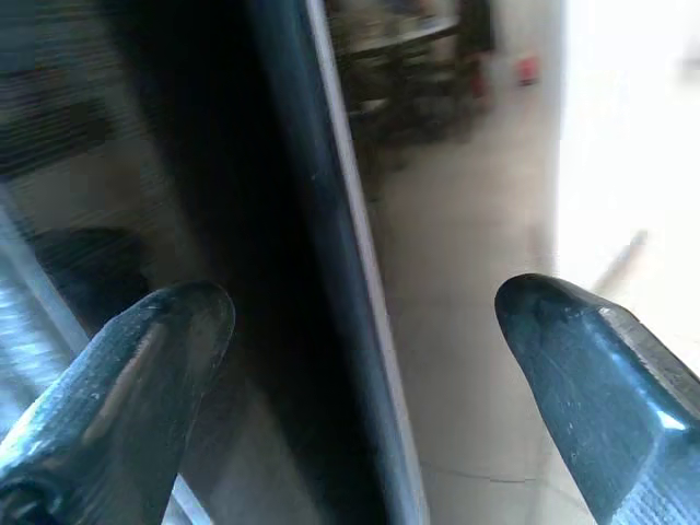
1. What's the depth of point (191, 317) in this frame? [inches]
3.2 inches
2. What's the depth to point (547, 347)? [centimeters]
7.8 centimeters
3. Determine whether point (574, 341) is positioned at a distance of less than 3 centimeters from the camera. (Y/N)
N
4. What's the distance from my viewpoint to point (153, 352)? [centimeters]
6.8 centimeters
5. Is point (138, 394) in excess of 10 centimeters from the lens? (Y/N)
N
